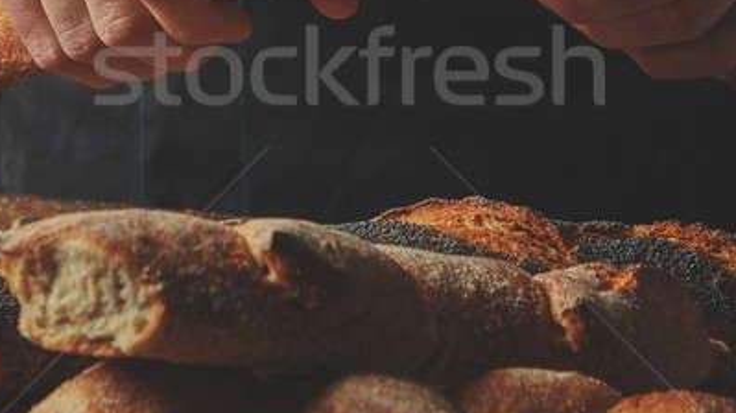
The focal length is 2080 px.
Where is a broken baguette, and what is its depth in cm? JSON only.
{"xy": [338, 303], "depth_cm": 62.8}
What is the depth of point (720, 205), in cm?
107.2
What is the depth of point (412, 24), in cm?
103.5
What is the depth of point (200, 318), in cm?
61.1
